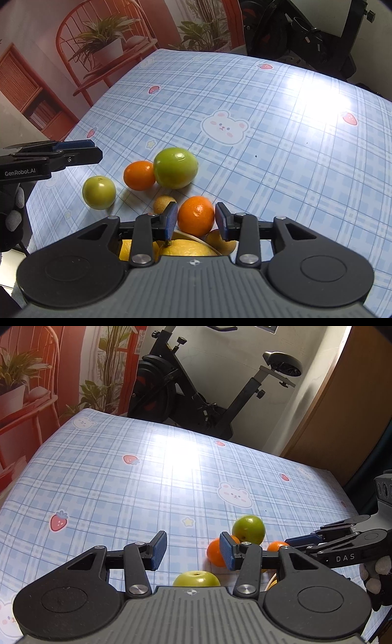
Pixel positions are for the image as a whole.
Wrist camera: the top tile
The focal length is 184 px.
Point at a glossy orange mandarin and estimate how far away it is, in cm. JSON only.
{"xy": [139, 175], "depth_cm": 20.7}
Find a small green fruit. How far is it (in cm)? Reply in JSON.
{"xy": [98, 192], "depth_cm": 20.3}
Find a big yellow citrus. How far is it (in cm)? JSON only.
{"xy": [189, 248], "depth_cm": 12.0}
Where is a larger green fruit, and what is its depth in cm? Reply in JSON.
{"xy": [176, 167], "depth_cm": 18.6}
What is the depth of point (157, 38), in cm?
71.9
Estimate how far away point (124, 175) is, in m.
0.22
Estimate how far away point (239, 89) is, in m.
0.28
